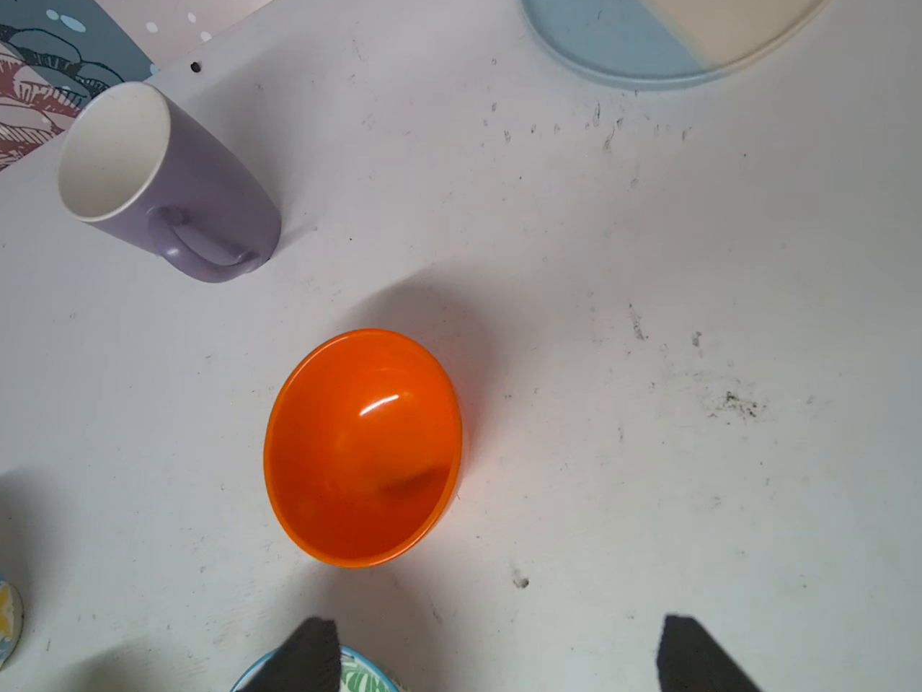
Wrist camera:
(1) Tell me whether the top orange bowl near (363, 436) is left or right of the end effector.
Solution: Left.
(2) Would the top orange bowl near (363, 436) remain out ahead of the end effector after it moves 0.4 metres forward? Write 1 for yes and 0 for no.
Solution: 0
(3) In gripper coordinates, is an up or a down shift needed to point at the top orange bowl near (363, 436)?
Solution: Down.
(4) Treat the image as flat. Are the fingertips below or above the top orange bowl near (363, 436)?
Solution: Below.
